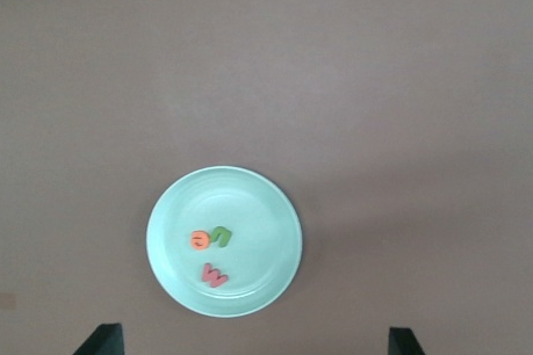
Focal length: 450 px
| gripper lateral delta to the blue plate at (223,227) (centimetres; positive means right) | -7.3 |
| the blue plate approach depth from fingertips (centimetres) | 42.8 |
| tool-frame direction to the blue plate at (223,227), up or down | down |
